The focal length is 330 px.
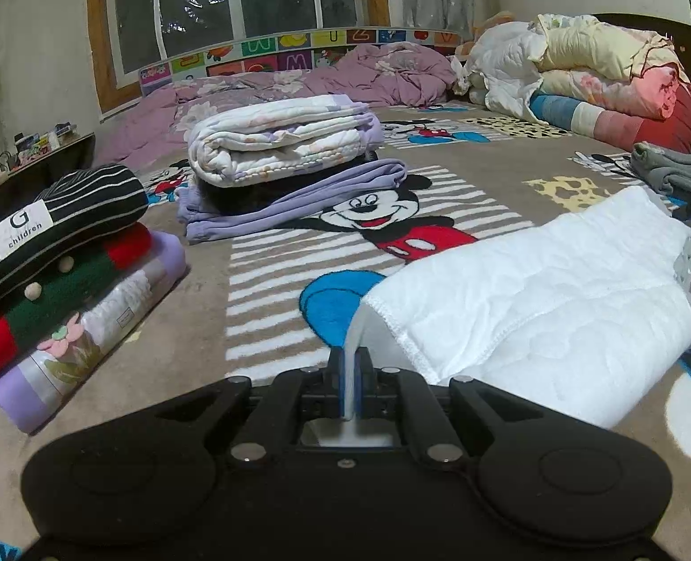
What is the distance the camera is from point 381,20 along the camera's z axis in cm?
132.5

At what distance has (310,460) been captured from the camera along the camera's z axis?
0.058m

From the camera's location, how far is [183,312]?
0.778 feet

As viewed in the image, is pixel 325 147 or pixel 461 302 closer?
pixel 461 302

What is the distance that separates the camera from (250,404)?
0.288ft

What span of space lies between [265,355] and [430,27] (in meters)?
1.890

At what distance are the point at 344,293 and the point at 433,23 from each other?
1.835 meters

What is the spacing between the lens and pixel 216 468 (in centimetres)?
5.3

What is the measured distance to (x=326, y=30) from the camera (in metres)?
1.253

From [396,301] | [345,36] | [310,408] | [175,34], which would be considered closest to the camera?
[310,408]

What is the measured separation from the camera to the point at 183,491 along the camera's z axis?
4.5 centimetres

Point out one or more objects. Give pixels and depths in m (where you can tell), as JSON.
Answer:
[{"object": "Mickey Mouse carpet", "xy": [266, 303], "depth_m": 0.236}, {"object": "white quilted garment", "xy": [546, 298]}]

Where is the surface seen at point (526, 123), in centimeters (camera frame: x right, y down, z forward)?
(54.3, -47.2, 80.7)

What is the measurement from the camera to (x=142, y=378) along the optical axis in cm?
18.0

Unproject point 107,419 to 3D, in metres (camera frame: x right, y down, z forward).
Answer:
(-0.147, 0.086, 0.151)

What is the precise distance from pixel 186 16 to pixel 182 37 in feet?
0.384

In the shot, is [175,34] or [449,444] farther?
[175,34]

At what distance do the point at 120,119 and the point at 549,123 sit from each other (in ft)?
5.693
